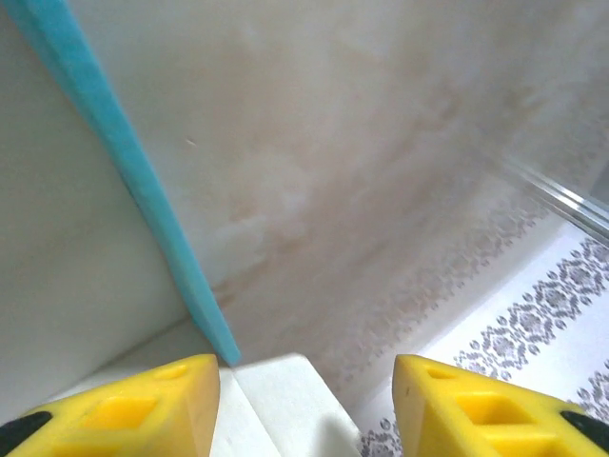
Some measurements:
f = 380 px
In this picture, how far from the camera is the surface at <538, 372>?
52.9 cm.
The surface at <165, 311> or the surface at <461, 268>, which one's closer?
The surface at <165, 311>.
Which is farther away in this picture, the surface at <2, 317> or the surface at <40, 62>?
The surface at <2, 317>.
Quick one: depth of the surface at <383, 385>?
54.5 cm.
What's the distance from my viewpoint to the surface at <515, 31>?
16.1 cm.
